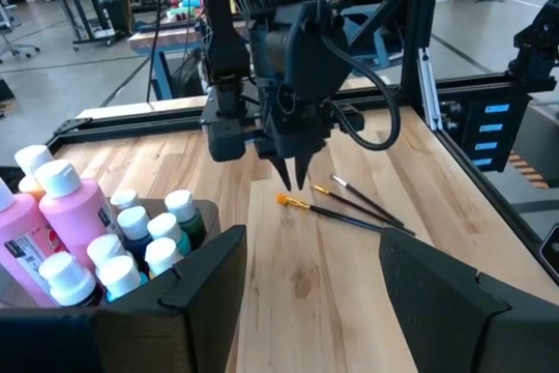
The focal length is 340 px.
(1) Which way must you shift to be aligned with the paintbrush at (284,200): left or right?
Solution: left
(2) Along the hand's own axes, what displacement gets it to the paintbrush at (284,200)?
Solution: left: 1.2 centimeters, down: 12.1 centimeters and forward: 34.4 centimeters
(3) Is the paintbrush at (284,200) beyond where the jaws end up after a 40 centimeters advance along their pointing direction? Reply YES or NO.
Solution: NO
